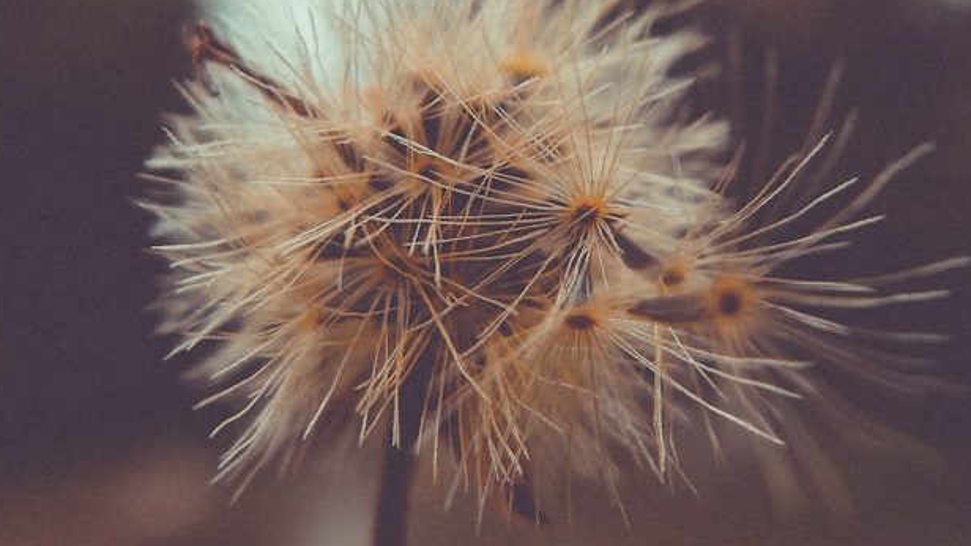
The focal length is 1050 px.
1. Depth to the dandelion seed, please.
4.3 centimeters
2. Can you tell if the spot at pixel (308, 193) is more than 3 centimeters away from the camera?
yes
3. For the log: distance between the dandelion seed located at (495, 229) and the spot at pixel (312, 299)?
0.8 centimeters
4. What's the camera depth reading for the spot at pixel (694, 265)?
4.4 centimeters
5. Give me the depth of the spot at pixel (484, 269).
4.3 centimeters
